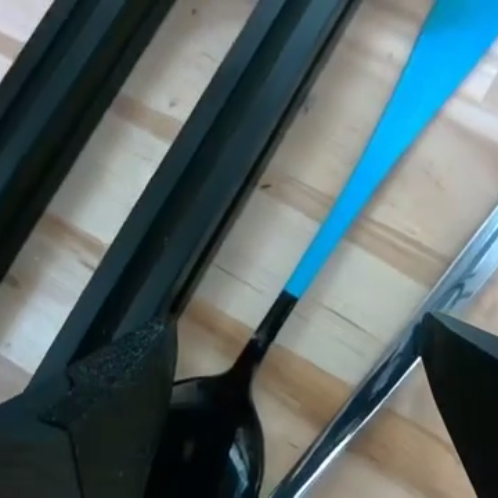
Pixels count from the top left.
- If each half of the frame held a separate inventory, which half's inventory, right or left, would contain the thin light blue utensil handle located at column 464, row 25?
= right
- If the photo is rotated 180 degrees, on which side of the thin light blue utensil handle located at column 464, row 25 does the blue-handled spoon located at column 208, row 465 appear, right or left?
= right
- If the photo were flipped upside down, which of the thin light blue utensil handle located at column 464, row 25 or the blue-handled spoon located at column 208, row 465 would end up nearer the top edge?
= the blue-handled spoon
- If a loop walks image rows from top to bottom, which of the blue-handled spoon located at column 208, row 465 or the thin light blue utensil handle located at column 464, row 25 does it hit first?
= the thin light blue utensil handle
